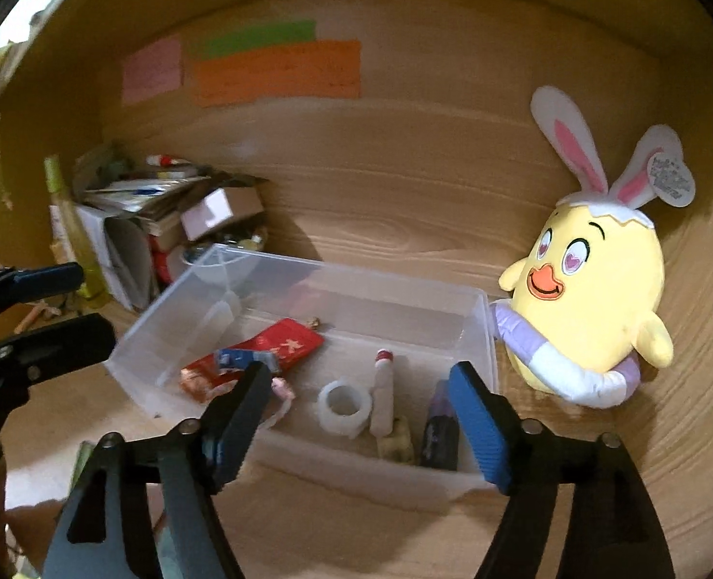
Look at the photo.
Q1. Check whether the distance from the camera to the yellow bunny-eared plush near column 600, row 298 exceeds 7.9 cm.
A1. yep

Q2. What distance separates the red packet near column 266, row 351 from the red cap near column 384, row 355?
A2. 10.5 cm

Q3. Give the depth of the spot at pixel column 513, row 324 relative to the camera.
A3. 20.4 cm

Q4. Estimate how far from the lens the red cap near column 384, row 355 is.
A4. 25.3 cm

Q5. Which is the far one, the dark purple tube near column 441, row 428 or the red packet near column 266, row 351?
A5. the red packet

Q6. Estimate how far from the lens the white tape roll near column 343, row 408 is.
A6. 21.1 cm

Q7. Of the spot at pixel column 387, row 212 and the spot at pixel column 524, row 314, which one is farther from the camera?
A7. the spot at pixel column 387, row 212

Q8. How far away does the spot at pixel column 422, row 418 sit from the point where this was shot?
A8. 22.0 cm

